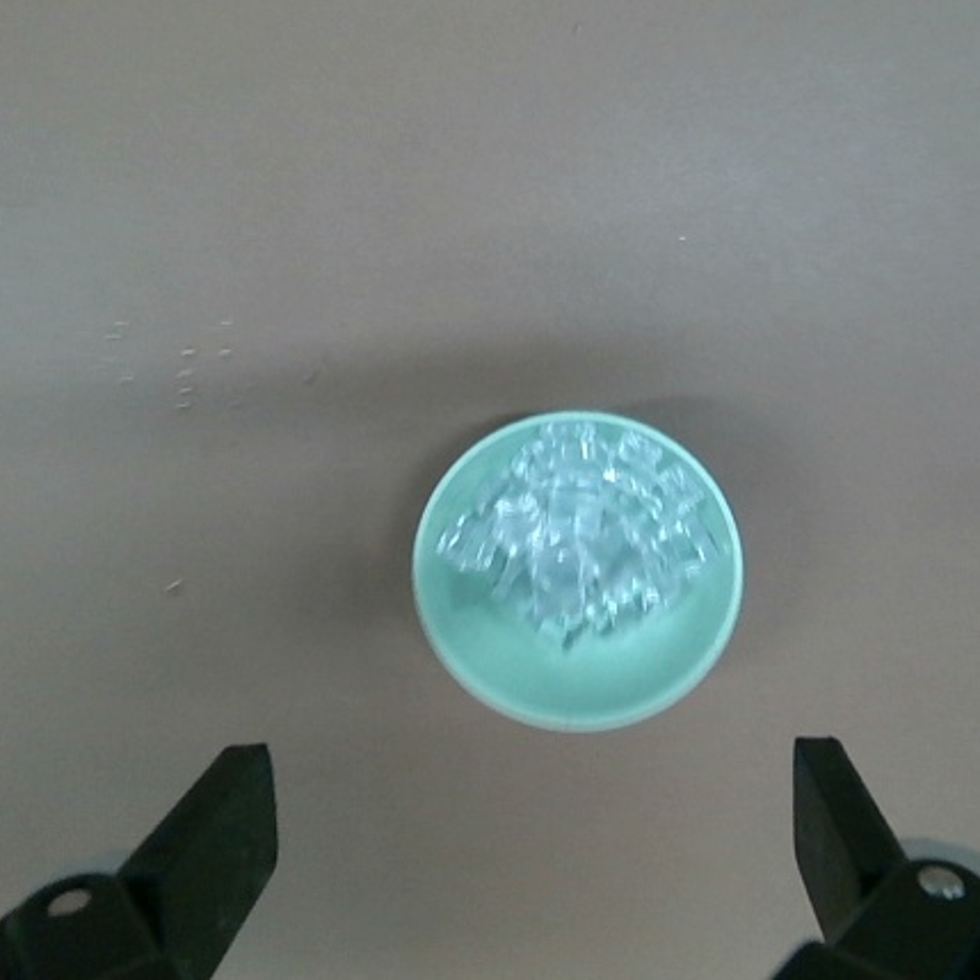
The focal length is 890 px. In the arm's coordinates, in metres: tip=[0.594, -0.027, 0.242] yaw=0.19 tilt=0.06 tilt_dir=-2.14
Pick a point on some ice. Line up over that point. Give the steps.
Ice: pixel (590, 535)
Going straight down, the gripper lands at: (581, 497)
Gap right in the image ≈ 0.004 m
Gap up in the image ≈ -0.017 m
Image right, in the arm's axes = (cos(yaw), sin(yaw)) = (cos(0.19), sin(0.19)) = (0.982, 0.189)
Image up, in the arm's axes = (-sin(yaw), cos(yaw)) = (-0.189, 0.982)
Move = gap right × image right + gap up × image up = 0.004 × (0.982, 0.189) + (-0.017) × (-0.189, 0.982) = (0.007, -0.016) m
Goal = tip + move = (0.594, -0.027) + (0.007, -0.016) = (0.601, -0.043) m
Length of the move = √(0.007² + (-0.016)²) = 0.017 m
Lined up already (within 0.02 m)? 0.017 < 0.02, so yes
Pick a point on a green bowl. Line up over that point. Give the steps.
Green bowl: pixel (615, 681)
Going straight down, the gripper lands at: (581, 497)
Gap right in the image ≈ 0.014 m
Gap up in the image ≈ -0.081 m
Image right, in the arm's axes = (cos(yaw), sin(yaw)) = (cos(0.19), sin(0.19)) = (0.982, 0.189)
Image up, in the arm's axes = (-sin(yaw), cos(yaw)) = (-0.189, 0.982)
Move = gap right × image right + gap up × image up = 0.014 × (0.982, 0.189) + (-0.081) × (-0.189, 0.982) = (0.029, -0.077) m
Goal = tip + move = (0.594, -0.027) + (0.029, -0.077) = (0.623, -0.104) m
Length of the move = √(0.029² + (-0.077)²) = 0.082 m
Lined up already (within 0.02 m)? 0.082 ≥ 0.02, so no
